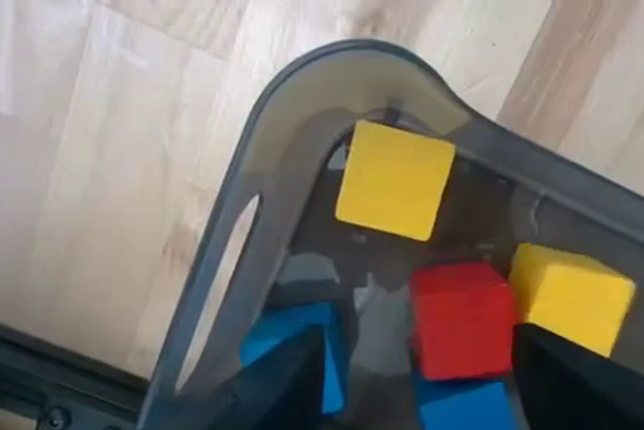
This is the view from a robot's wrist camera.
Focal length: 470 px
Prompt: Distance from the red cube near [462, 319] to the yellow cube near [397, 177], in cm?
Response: 4.8 cm.

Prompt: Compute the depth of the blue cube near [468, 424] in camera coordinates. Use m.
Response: 0.157 m.

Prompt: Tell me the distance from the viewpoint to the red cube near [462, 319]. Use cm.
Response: 14.6 cm.

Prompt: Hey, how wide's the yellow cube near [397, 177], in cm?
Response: 2.9 cm.

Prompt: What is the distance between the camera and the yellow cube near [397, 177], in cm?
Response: 13.8 cm.

